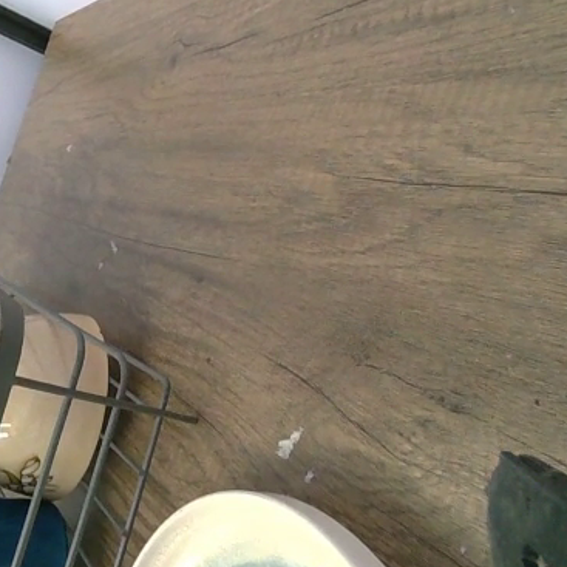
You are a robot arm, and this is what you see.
The gripper's remaining advance to be level with the translucent pale whitish plate at (x=243, y=566) is 0.10 m.
The lateral and vertical move bringing the gripper in line with the translucent pale whitish plate at (x=243, y=566) is 0.02 m to the right and 0.14 m down.
